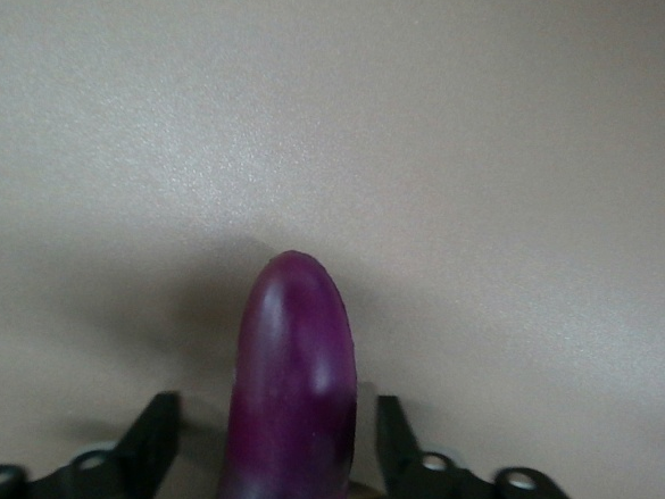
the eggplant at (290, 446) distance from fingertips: 40 mm
